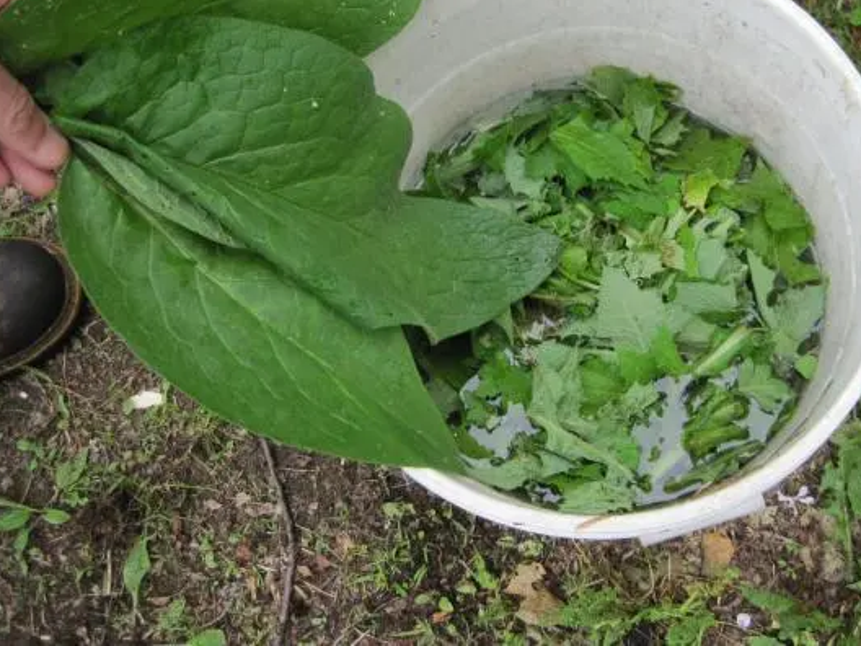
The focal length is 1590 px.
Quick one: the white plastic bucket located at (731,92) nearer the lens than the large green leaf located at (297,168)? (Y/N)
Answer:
N
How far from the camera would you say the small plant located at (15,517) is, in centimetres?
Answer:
93.8
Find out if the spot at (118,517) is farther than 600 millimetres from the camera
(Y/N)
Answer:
Y
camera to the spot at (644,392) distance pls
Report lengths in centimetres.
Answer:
82.9
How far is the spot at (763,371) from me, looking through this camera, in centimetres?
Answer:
83.9
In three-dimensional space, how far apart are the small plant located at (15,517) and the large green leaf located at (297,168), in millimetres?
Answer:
352
